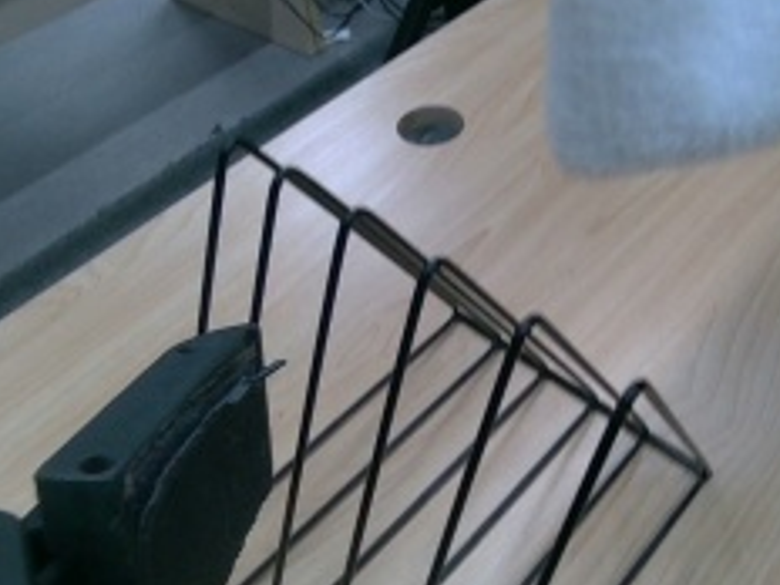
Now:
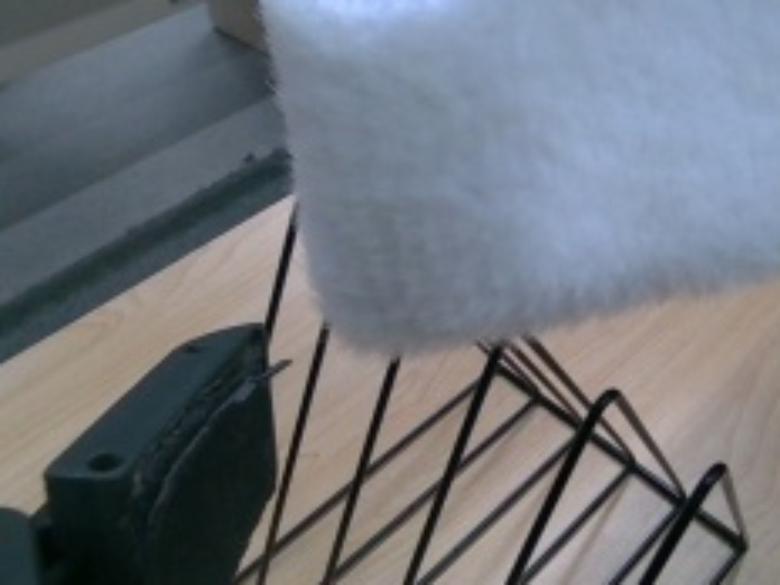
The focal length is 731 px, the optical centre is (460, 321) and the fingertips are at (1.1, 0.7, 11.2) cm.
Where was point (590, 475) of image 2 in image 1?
[554, 415]
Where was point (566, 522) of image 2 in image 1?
[532, 462]
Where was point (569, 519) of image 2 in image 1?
[535, 458]
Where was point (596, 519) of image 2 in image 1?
[562, 456]
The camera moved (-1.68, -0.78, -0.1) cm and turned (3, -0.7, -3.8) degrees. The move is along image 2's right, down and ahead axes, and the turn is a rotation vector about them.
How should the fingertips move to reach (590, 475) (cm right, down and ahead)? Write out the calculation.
In image 1: (554, 415)
Lens distortion: small
Without the rotation = (554, 415) rotated by (-3, 0.7, 3.8) degrees = (556, 461)
Disparity in x = 556 - 590 = -34 px
Pixels from centre = 556 - 460 = 96 px
Depth = (focal length * move right - pixels from centre * move ahead) / disparity = (731 * (-1.68) - 96 * (-0.1)) / (-34) = (-1228.08 - (-9.6)) / (-34) = -1218.48 / (-34) = 35.8 cm
Right of the camera = (x - centre x) * depth / focal length = (590 - 460) * 35.8 / 731 = 6.4 cm
Down from the camera = (y - centre y) * depth / focal length = (475 - 321) * 35.8 / 731 = 7.5 cm
Offset = (right, down, depth) - fingertips = (6.4, 7.5, 35.8) - (1.1, 0.7, 11.2) = (5.3, 6.8, 24.6) cm
Between the fingers? no
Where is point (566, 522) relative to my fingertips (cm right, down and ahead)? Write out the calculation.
In image 1: (532, 462)
Lens distortion: small
Without the rotation = (532, 462) rotated by (-3, 0.7, 3.8) degrees = (531, 507)
Disparity in x = 531 - 566 = -35 px
Pixels from centre = 531 - 460 = 71 px
Depth = (focal length * move right - pixels from centre * move ahead) / disparity = (731 * (-1.68) - 71 * (-0.1)) / (-35) = (-1228.08 - (-7.1)) / (-35) = -1220.98 / (-35) = 34.9 cm
Right of the camera = (x - centre x) * depth / focal length = (566 - 460) * 34.9 / 731 = 5.1 cm
Down from the camera = (y - centre y) * depth / focal length = (522 - 321) * 34.9 / 731 = 9.6 cm
Offset = (right, down, depth) - fingertips = (5.1, 9.6, 34.9) - (1.1, 0.7, 11.2) = (4.0, 8.9, 23.7) cm
Between the fingers? no
